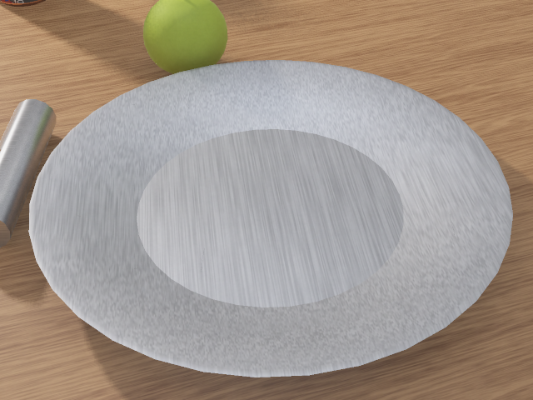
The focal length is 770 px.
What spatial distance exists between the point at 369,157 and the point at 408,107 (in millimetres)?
46

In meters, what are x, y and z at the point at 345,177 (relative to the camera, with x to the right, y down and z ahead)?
(0.048, -0.014, 0.469)

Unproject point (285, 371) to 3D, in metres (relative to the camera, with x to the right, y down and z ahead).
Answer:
(0.008, 0.075, 0.339)

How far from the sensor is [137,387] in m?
0.361

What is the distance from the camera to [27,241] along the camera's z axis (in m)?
0.436

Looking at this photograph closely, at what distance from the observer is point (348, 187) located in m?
0.461

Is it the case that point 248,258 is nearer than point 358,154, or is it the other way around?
point 248,258

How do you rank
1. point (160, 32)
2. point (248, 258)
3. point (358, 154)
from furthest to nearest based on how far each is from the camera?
point (160, 32)
point (358, 154)
point (248, 258)

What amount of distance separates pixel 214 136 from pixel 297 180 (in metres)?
0.070

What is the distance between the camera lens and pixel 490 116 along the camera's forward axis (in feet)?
1.714

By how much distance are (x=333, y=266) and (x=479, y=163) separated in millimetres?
112

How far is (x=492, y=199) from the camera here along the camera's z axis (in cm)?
42.7

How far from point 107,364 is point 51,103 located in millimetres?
236

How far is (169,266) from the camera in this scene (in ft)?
1.359

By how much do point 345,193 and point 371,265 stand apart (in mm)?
60

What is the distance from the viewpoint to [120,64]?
580 mm

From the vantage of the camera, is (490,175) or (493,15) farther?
(493,15)

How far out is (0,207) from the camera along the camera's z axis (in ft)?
1.385

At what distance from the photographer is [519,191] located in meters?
0.463

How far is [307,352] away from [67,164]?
19.4 cm

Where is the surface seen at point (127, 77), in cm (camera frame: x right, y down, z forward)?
(-10.1, -8.9, 56.5)

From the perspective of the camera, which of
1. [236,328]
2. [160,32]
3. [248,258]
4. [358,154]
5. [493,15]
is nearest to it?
[236,328]

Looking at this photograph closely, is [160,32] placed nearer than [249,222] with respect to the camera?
No
